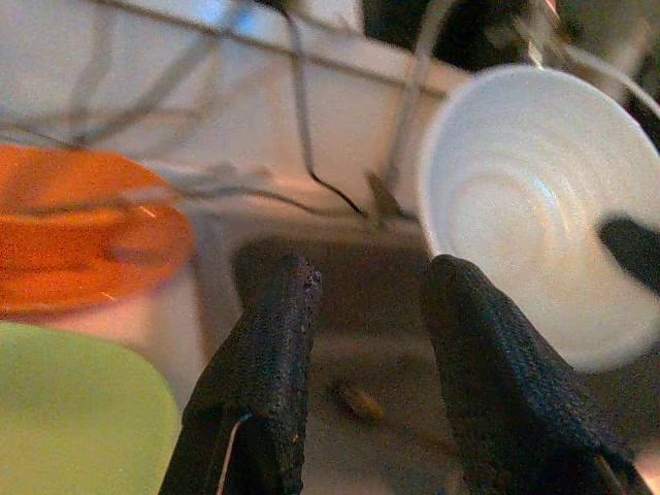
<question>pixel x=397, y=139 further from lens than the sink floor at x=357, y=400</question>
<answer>yes</answer>
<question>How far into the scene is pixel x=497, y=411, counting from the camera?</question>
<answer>6.4 cm</answer>
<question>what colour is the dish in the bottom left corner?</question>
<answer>it's a light yellowish green.</answer>
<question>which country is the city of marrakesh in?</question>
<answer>morocco</answer>
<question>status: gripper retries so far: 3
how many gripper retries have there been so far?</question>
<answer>3 retries</answer>
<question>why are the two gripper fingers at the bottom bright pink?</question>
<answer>they aren't pink, they're black</answer>
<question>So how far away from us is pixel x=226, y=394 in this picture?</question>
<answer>6.3 cm</answer>
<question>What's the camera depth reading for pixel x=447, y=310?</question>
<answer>8.7 cm</answer>
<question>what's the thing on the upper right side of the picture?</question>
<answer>a round, open container</answer>
